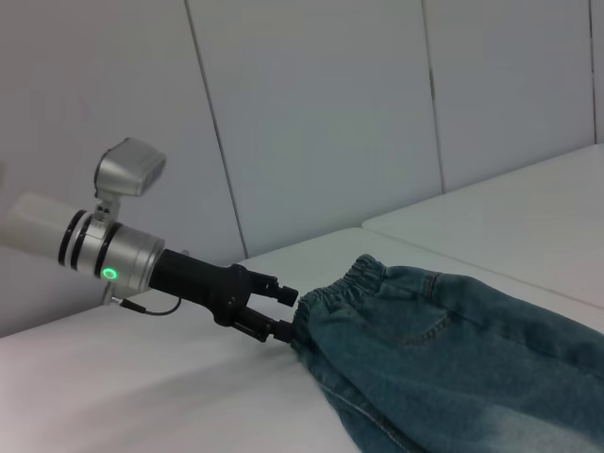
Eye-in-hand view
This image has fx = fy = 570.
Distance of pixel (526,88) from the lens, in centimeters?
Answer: 100.4
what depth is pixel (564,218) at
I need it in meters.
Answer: 0.778
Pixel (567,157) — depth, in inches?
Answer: 41.9
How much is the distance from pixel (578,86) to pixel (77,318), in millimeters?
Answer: 930
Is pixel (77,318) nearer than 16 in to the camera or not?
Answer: nope
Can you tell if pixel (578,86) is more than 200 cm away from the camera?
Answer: nope
